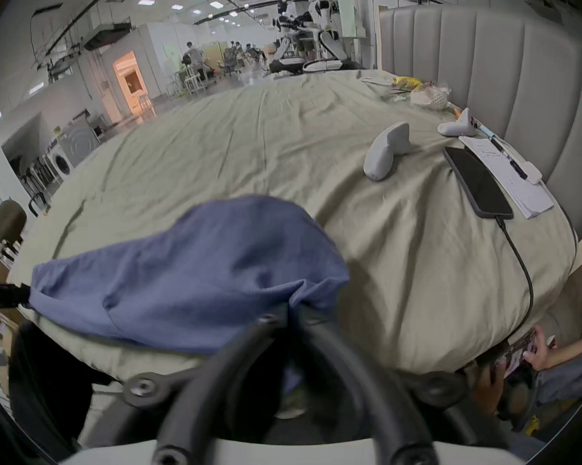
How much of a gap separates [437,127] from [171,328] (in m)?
0.561

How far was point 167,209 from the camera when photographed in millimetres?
283

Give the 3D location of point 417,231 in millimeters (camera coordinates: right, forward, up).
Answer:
(136, 192, -1)

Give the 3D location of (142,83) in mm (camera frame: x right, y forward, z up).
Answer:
(-5039, 4293, 4889)

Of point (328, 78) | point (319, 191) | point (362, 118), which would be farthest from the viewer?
point (328, 78)

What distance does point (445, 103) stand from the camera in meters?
0.367

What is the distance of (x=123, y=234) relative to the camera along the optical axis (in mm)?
265

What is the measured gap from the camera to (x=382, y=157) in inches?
10.12

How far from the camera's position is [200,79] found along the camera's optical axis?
13.546 ft

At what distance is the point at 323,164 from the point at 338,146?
0.059 m

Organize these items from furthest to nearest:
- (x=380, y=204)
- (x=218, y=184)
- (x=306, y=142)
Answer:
1. (x=306, y=142)
2. (x=218, y=184)
3. (x=380, y=204)

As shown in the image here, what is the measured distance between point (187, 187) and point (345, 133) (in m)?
0.303

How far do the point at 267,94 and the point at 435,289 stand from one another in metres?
0.737

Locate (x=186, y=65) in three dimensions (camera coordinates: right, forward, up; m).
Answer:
(-2.991, 3.862, 4.598)

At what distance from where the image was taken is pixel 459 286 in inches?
5.92

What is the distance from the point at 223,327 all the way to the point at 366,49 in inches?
165.98

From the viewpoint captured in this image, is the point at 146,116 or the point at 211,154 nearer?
the point at 211,154

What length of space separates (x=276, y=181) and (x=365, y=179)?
125 mm

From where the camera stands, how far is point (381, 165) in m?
0.255

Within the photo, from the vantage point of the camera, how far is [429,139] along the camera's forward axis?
0.307 m

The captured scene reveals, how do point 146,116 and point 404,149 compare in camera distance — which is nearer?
point 404,149

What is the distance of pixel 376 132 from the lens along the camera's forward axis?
33.6cm

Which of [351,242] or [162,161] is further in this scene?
[162,161]
